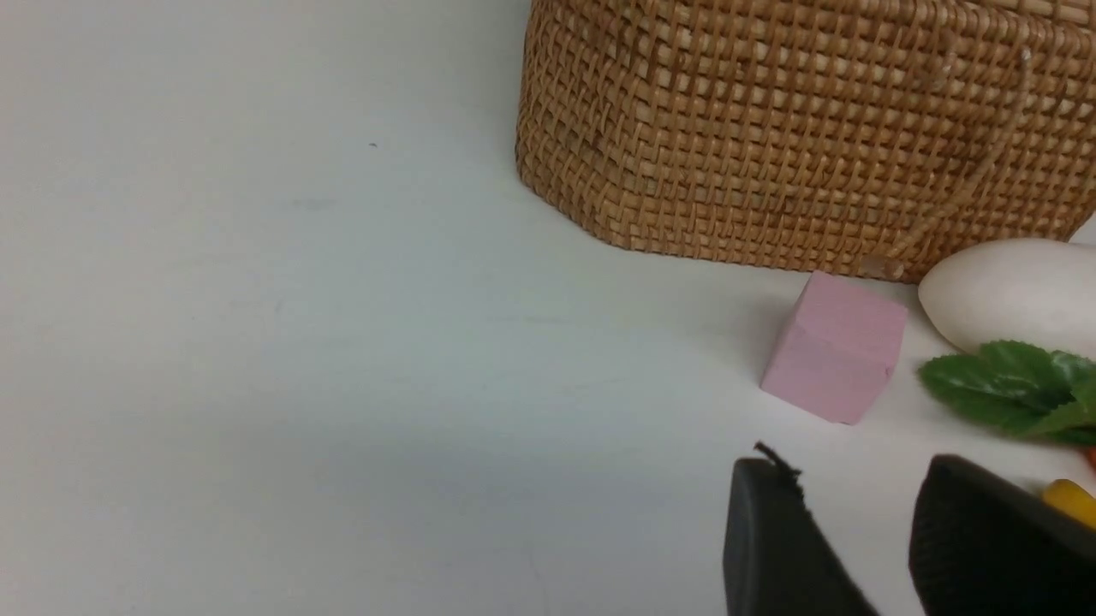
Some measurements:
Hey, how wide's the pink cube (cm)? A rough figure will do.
3
